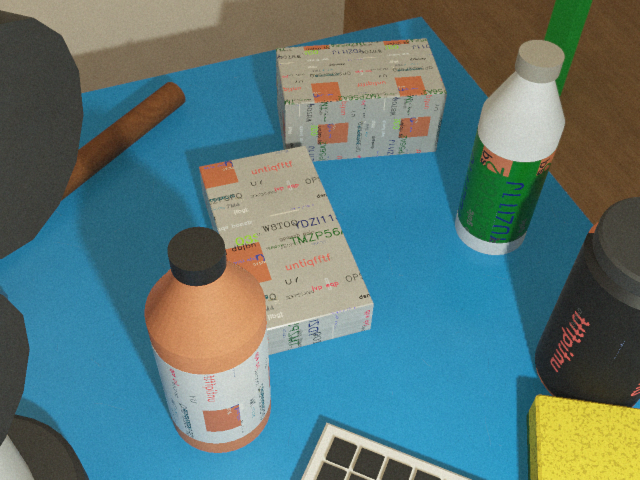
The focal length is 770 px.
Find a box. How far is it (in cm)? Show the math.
Location: (360, 99)
Edges: (358, 43), (365, 156)
Size in pixels = √((365 - 358)² + (156 - 43)²) = 113 px
Physical size ≈ 10.1 cm
Distance = focal length · physical size / size in pixels = 770 · 10.1 / 113 = 68.8 cm
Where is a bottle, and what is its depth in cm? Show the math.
Location: (210, 344)
Edges: (151, 343), (267, 336)
Size in pixels = √((267 - 151)² + (343 - 336)²) = 116 px
Physical size ≈ 6.6 cm
Distance = focal length · physical size / size in pixels = 770 · 6.6 / 116 = 43.8 cm
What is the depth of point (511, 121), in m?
0.531
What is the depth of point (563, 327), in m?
0.500
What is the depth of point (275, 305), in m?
0.550
